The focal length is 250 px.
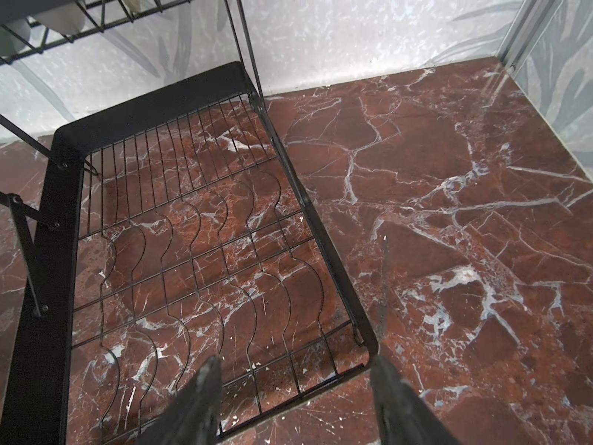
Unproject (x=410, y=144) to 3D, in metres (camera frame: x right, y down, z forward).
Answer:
(0.161, -0.103, 0.356)

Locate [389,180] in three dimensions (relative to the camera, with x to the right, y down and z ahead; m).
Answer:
(0.123, -0.052, 0.333)

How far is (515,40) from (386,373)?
0.56 metres

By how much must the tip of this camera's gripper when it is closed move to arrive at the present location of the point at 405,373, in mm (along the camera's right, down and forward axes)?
(102, 81, 139)

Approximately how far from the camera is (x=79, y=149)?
382 millimetres

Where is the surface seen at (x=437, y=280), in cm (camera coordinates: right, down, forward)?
(15.1, 5.8, 26.8)

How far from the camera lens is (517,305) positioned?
24.9cm

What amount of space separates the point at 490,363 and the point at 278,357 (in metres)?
0.20

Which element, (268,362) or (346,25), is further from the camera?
(346,25)

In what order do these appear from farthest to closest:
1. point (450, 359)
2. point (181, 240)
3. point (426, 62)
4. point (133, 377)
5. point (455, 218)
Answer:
point (426, 62) → point (181, 240) → point (455, 218) → point (133, 377) → point (450, 359)

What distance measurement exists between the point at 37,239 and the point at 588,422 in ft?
1.76

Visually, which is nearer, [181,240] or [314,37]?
[181,240]

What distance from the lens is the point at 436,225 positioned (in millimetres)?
296

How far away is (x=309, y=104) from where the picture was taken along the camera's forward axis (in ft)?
1.37

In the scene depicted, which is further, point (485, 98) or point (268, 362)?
point (485, 98)

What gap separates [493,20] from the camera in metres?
0.41

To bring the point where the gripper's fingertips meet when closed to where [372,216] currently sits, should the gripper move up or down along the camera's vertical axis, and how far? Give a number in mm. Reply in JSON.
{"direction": "up", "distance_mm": 58}

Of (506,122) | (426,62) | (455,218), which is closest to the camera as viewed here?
(455,218)

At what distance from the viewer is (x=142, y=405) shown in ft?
0.81

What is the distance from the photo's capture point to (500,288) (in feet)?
0.85

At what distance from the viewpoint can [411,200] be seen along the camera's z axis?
316mm

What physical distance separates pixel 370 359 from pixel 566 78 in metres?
0.47

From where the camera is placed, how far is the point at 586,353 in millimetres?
226

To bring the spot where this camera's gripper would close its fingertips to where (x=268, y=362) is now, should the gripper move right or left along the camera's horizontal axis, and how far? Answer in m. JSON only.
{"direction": "left", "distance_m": 0.028}

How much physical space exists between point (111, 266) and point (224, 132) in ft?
0.80

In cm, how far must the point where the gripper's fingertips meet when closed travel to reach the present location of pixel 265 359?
17.8

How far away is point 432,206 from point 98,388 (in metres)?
0.42
